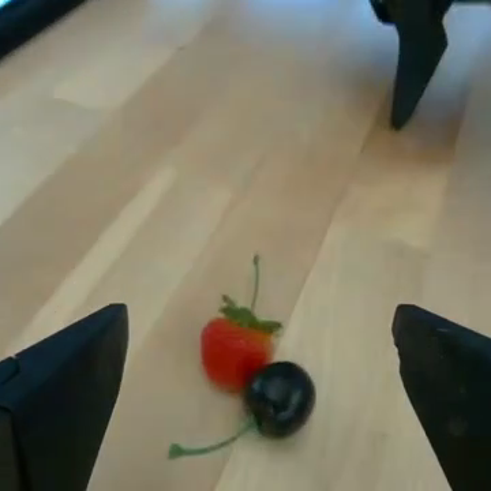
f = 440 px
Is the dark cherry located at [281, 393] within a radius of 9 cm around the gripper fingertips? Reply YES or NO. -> YES.
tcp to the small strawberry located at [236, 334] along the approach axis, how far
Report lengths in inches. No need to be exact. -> 2 in.
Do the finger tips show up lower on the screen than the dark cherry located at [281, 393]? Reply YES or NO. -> NO.
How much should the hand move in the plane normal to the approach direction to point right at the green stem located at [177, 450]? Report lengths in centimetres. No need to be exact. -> 2 cm to the left, 6 cm down.
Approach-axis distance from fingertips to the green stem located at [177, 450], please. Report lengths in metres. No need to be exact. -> 0.02 m.
